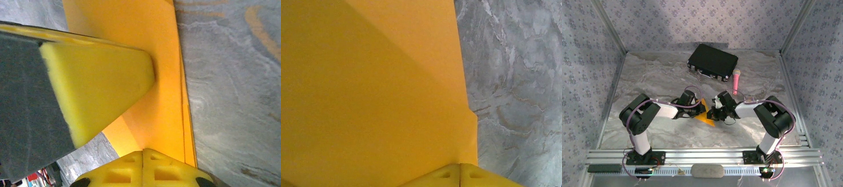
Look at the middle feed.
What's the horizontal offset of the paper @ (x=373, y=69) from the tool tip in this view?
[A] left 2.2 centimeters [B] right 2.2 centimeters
A
